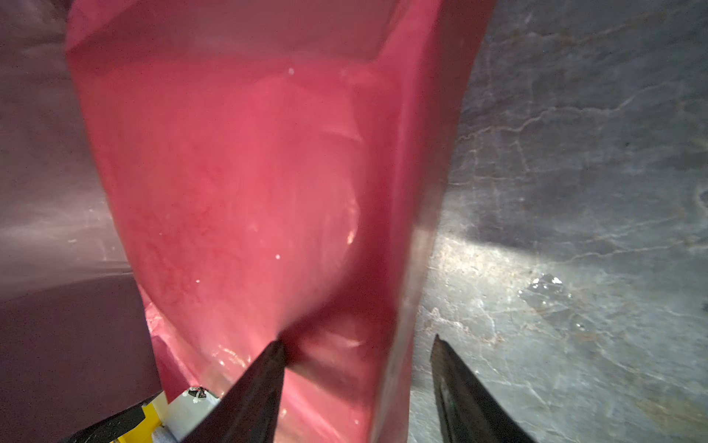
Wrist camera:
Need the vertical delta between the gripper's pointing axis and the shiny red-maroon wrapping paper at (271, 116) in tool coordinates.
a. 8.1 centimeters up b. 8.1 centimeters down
a
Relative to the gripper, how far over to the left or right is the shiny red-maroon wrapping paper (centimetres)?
1.9 centimeters left
